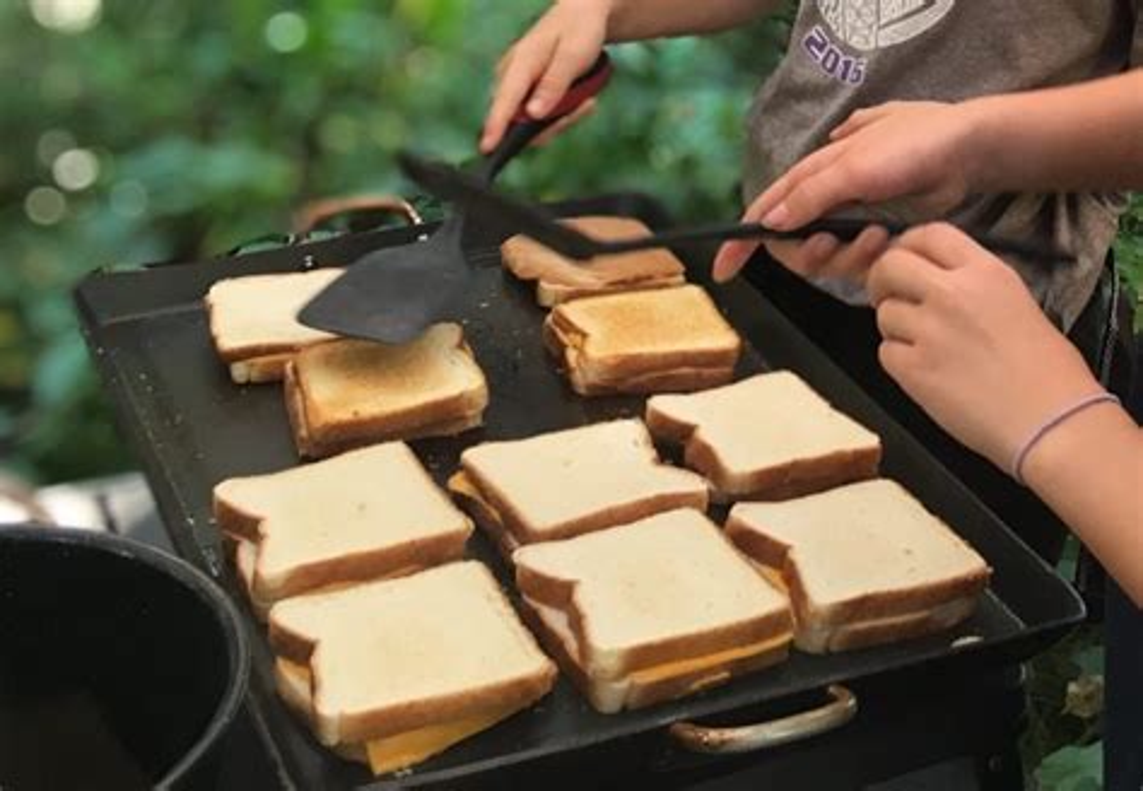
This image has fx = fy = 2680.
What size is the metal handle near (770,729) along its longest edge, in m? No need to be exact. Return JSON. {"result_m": 0.08}
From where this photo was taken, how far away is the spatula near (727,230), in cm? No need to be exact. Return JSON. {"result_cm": 125}
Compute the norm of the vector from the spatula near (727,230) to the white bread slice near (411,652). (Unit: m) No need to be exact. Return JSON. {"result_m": 0.25}
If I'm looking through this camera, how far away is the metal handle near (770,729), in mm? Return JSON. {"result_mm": 1213}
